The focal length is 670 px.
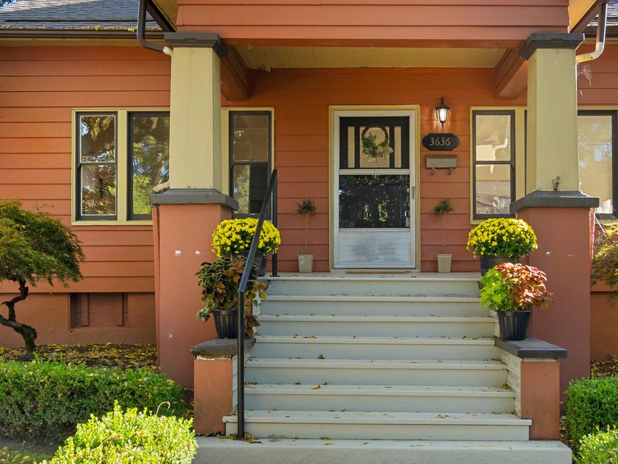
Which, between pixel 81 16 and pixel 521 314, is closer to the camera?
pixel 521 314

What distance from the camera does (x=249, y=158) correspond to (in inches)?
391

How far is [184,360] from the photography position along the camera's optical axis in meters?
6.76

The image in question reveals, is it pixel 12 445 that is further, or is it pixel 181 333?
pixel 181 333

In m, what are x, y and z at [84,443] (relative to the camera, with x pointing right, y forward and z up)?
(-1.22, 3.73, -1.17)

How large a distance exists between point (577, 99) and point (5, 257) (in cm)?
665

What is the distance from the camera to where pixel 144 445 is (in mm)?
3718

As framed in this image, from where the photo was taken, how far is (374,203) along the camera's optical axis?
9.63m

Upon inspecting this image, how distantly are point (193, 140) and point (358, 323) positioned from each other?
256 cm

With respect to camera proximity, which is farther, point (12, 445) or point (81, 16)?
point (81, 16)

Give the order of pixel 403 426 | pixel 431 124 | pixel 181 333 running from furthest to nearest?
1. pixel 431 124
2. pixel 181 333
3. pixel 403 426

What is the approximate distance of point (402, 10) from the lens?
7.06 meters

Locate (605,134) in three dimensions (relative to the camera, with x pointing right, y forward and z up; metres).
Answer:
(4.34, 9.43, 1.41)

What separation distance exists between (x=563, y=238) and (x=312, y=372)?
2.94m

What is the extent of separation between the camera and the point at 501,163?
31.3 feet

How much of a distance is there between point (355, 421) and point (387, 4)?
4.29m

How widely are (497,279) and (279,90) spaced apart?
16.0 ft

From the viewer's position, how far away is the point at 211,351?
576cm

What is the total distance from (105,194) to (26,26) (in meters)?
2.52

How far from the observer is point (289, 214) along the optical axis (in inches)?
380

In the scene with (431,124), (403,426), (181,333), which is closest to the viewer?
(403,426)

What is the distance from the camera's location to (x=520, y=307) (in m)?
5.98

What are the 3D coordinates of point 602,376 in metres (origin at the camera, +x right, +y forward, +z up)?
(3.47, 7.50, -1.70)
